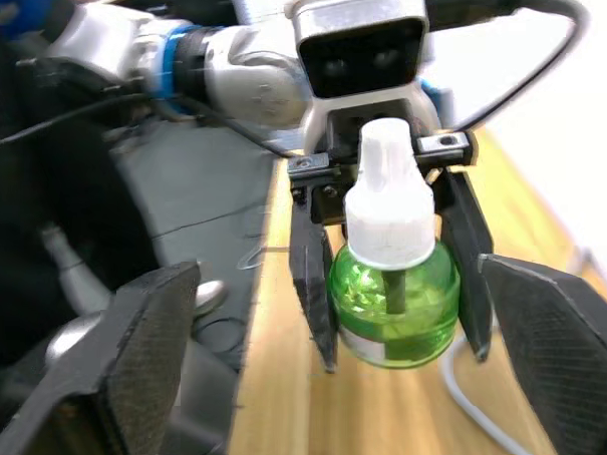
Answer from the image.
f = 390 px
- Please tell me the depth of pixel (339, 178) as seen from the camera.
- 16.9 cm
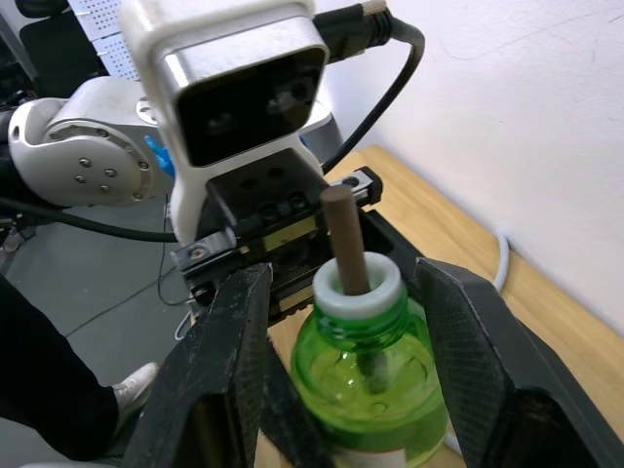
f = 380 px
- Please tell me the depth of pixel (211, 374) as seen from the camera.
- 6.0 cm
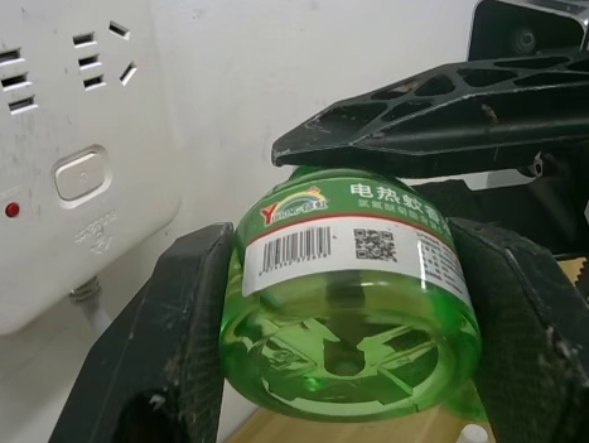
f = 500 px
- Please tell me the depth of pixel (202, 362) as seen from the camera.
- 7.0 cm
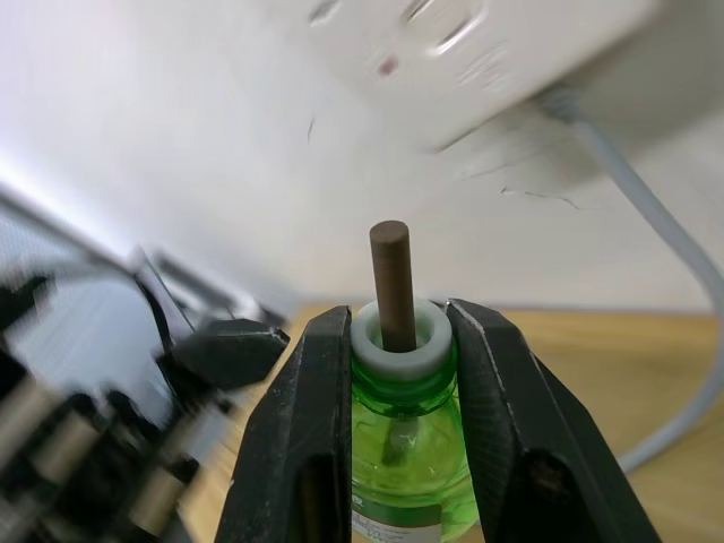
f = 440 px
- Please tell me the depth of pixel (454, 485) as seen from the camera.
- 9.3 cm
